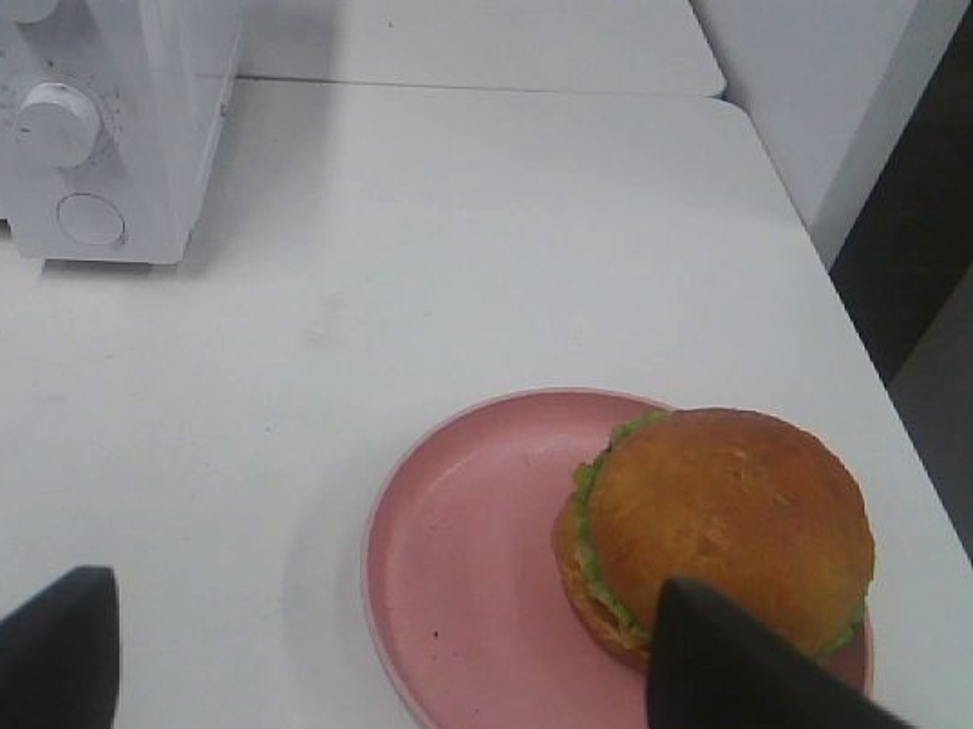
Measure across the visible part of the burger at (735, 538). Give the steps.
Physical span ≈ 11.7 cm
Opposite edges: (554, 542), (872, 535)
Apparent span = √((872 - 554)² + (542 - 535)²) = 318 px
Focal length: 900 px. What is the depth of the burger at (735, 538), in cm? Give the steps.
Distance from the camera = focal length · physical span / apparent span = 900 · 11.7 / 318 = 33.1 cm
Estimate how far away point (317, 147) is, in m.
0.63
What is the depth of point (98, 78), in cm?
43.7
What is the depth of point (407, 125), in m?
0.65
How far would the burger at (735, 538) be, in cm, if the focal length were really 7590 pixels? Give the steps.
Distance from the camera = focal length · physical span / apparent span = 7590 · 11.7 / 318 = 279.3 cm
